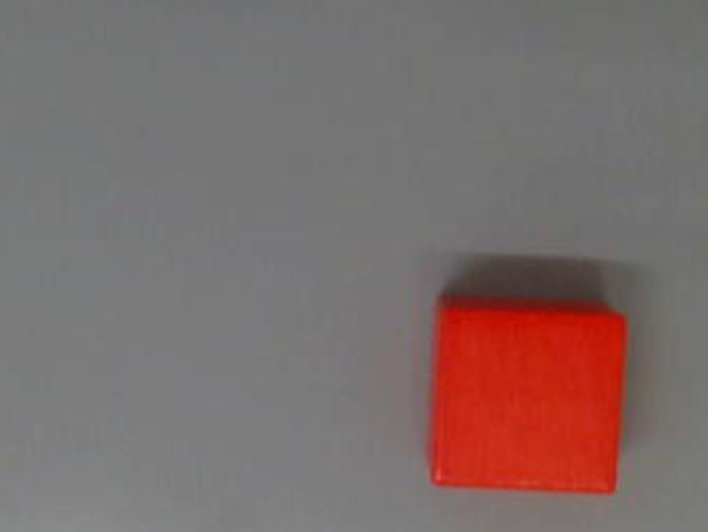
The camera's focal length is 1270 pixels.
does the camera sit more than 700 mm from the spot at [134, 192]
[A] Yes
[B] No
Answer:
[B]
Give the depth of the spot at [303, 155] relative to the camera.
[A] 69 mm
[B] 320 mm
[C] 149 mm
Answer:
[B]
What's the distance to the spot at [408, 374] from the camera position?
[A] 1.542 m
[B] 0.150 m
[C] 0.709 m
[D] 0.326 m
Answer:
[D]
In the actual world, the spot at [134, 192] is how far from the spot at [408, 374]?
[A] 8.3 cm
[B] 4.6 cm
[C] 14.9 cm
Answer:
[A]
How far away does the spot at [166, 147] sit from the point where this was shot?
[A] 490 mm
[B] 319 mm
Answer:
[B]
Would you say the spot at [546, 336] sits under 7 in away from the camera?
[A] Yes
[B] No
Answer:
[B]
